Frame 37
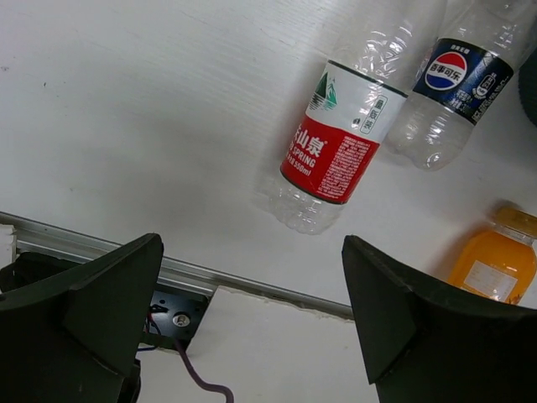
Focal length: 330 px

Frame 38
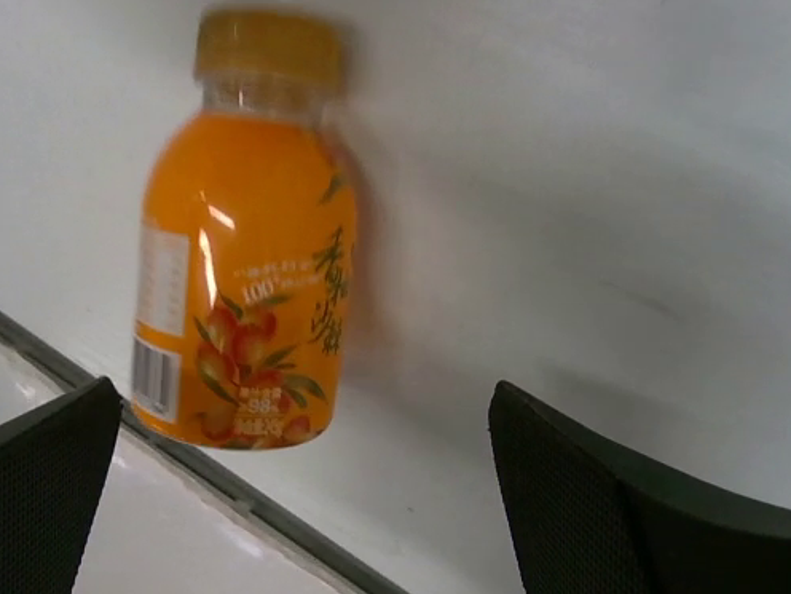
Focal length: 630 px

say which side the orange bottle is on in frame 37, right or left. right
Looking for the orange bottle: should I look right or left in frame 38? left
